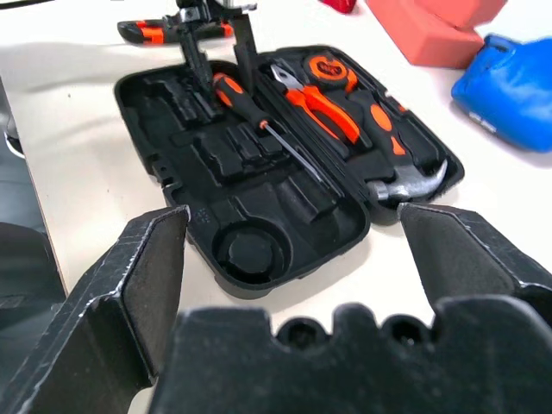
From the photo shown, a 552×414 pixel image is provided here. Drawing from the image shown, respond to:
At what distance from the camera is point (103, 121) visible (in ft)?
1.015

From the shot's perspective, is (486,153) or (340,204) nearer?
(340,204)

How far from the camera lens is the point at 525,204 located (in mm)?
368

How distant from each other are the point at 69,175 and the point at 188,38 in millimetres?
158

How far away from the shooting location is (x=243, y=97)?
338 millimetres

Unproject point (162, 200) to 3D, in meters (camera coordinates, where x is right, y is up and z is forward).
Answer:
(-0.090, 0.003, 0.274)

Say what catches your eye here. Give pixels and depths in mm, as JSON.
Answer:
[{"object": "knife", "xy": [147, 33], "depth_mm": 384}]

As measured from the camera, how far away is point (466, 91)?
0.412 metres

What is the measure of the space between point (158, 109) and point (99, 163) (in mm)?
79

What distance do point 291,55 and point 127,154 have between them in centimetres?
22.3

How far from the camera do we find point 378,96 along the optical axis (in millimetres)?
384

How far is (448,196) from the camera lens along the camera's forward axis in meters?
0.349

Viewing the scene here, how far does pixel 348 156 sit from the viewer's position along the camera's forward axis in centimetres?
32.0

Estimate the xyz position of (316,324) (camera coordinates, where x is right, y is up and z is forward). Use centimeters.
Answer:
(0.8, -2.2, 6.1)

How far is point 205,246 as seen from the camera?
23.5 centimetres

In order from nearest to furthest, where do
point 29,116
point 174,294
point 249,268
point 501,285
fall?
point 501,285
point 174,294
point 249,268
point 29,116

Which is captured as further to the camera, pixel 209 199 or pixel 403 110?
pixel 403 110

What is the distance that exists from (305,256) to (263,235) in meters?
0.035
